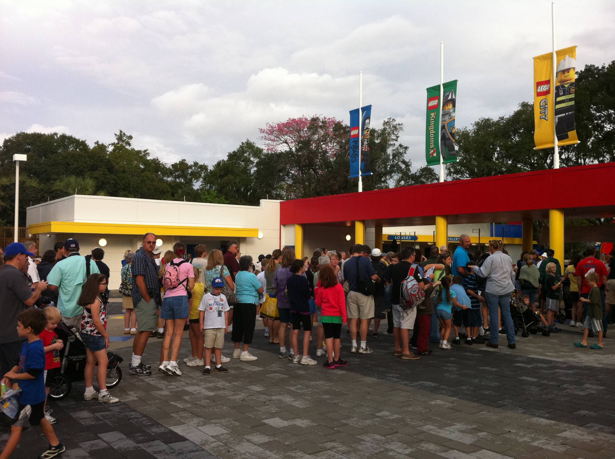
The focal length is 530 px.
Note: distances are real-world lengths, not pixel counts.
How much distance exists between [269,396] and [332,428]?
1429mm

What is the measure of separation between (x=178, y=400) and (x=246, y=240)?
22.0m

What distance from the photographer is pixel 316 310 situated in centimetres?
978

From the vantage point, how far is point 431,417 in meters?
5.61

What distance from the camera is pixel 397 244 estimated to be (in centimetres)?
3262

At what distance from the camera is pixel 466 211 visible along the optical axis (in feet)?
64.0

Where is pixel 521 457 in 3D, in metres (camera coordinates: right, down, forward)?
(1.79, 1.91, 4.48)

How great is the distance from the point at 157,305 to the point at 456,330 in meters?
6.01

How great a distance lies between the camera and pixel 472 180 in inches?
755

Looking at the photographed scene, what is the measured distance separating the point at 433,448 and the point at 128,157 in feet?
191

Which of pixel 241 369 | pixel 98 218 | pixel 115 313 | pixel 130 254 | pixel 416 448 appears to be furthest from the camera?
pixel 98 218

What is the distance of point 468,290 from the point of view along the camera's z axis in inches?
409

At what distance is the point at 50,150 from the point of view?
54.9 metres

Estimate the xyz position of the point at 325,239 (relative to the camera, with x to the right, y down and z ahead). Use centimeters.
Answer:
(106, 57, 3102)

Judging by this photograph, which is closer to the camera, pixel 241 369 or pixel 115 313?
pixel 241 369

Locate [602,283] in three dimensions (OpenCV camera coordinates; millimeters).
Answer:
(6020, 1105, 10898)

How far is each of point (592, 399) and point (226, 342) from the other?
6.55 meters

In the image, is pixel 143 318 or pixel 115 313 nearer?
pixel 143 318

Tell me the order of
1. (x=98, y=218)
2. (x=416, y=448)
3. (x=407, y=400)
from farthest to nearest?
1. (x=98, y=218)
2. (x=407, y=400)
3. (x=416, y=448)

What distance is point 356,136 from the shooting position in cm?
2606

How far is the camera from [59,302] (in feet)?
21.5

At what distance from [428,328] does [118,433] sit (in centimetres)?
569

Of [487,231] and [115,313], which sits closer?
[115,313]
